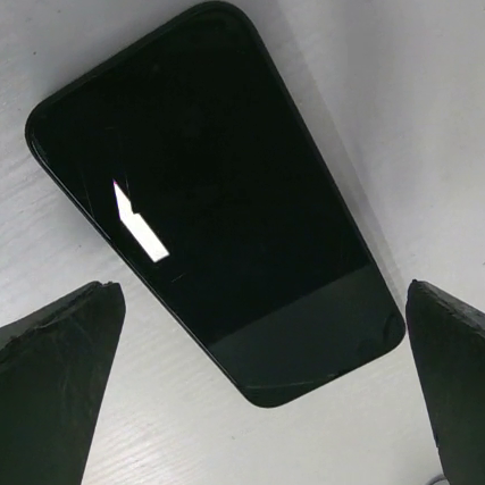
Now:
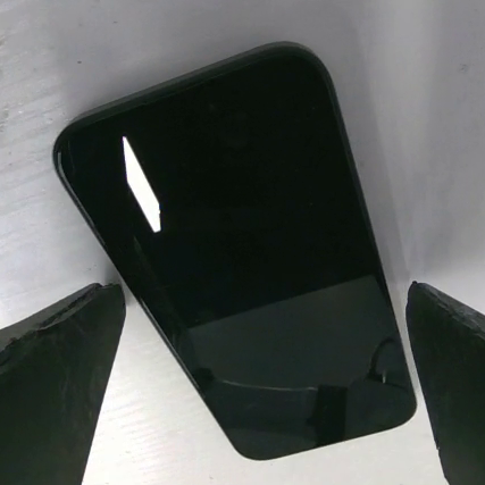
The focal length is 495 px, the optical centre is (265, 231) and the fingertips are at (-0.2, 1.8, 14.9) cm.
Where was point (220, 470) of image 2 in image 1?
[238, 426]
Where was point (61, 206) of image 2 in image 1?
[44, 189]
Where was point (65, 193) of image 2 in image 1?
[45, 175]
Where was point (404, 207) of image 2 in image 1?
[355, 147]
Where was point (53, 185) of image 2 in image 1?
[33, 171]
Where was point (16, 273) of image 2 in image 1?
[16, 263]
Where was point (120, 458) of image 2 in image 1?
[144, 431]
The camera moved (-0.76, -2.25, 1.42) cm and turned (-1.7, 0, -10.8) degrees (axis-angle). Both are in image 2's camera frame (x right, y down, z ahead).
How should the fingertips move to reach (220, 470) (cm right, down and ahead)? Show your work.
Same point in image 1: (238, 426)
Lens distortion: small
Corrected for the turn = (238, 426) rotated by (1.7, 0, 10.8) degrees = (204, 401)
Shift in y = 401 - 470 = -69 px
Pixels from centre = 401 - 231 = 170 px
Depth = (focal length * move down - pixels from centre * move ahead) / shift = (495 * (-2.25) - 170 * 1.42) / (-69) = (-1113.75 - 241.4) / (-69) = -1355.15 / (-69) = 19.6 cm
Right of the camera = (x - centre x) * depth / focal length = (220 - 265) * 19.6 / 495 = -1.8 cm
Down from the camera = (y - centre y) * depth / focal length = (470 - 231) * 19.6 / 495 = 9.5 cm
From the fingertips = (right, down, depth) - fingertips = (-1.8, 9.5, 19.6) - (-0.2, 1.8, 14.9) = (-1.6, 7.7, 4.7) cm
Between the fingers? no
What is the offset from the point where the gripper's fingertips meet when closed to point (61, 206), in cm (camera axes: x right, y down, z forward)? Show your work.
Same point in image 1: (44, 189)
Lens distortion: small
Corrected for the turn = (44, 189) rotated by (1.7, 0, 10.8) degrees = (56, 133)
Shift in y = 133 - 206 = -73 px
Pixels from centre = 133 - 231 = -98 px
Depth = (focal length * move down - pixels from centre * move ahead) / shift = (495 * (-2.25) - (-98) * 1.42) / (-73) = (-1113.75 - (-139.16)) / (-73) = -974.59 / (-73) = 13.4 cm
Right of the camera = (x - centre x) * depth / focal length = (61 - 265) * 13.4 / 495 = -5.5 cm
Down from the camera = (y - centre y) * depth / focal length = (206 - 231) * 13.4 / 495 = -0.7 cm
From the fingertips = (right, down, depth) - fingertips = (-5.5, -0.7, 13.4) - (-0.2, 1.8, 14.9) = (-5.3, -2.5, -1.5) cm
Between the fingers? no
